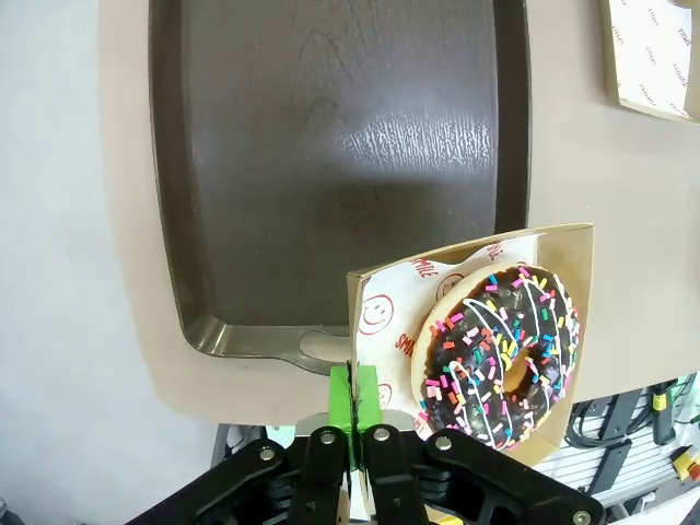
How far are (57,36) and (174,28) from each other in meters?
0.145

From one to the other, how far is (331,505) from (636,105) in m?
0.389

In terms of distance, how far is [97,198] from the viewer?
314 millimetres

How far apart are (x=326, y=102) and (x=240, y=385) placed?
0.275 m

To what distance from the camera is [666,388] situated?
20.67 inches

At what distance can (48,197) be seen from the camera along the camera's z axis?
1.026 ft

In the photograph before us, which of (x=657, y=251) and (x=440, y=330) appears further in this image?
(x=657, y=251)

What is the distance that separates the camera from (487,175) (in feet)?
0.987

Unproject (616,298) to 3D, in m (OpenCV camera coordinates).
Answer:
(0.273, 0.031, 0.341)

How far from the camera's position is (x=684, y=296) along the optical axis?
0.341m

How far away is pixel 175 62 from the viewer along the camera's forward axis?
0.267 m

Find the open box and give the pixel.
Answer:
[473, 245]

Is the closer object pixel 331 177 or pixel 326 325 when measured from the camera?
pixel 331 177

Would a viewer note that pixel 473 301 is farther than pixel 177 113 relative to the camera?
No

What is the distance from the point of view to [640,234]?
0.318 m

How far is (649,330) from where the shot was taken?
0.355 m

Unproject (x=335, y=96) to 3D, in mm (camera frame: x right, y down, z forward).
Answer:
(-11, -130, 282)

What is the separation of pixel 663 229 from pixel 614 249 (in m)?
0.071

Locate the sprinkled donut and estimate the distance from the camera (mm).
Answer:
[470,350], 149 mm
